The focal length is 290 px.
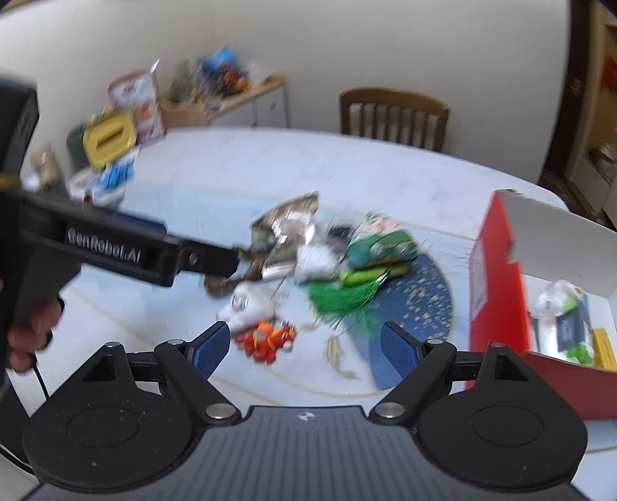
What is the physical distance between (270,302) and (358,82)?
1159mm

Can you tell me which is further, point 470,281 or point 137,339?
point 470,281

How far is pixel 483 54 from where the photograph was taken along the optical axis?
776mm

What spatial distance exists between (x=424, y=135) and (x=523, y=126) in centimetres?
49.2

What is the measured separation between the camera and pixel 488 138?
101.5 cm

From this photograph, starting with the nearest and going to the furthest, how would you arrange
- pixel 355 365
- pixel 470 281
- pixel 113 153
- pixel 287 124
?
1. pixel 355 365
2. pixel 470 281
3. pixel 113 153
4. pixel 287 124

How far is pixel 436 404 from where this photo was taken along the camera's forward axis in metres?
0.055

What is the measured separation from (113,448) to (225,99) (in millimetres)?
1154

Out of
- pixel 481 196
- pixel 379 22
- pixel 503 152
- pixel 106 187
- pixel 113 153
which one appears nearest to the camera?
pixel 481 196

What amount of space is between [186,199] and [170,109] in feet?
1.695

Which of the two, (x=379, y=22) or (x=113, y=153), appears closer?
(x=113, y=153)

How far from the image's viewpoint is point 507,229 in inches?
8.46

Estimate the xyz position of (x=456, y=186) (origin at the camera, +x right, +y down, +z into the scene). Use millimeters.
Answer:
(278, -130, 471)

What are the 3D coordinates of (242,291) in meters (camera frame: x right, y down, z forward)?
(-0.064, 0.035, 0.286)

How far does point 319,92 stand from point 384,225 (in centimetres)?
111.8

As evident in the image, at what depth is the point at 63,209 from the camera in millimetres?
84

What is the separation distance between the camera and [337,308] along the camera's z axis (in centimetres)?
29.4

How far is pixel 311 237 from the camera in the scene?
330 millimetres

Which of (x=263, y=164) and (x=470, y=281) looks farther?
(x=263, y=164)

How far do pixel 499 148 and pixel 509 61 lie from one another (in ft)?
1.369

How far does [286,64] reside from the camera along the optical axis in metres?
1.108

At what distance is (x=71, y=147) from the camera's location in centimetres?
55.7

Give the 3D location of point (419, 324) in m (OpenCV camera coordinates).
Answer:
(0.117, 0.069, 0.276)
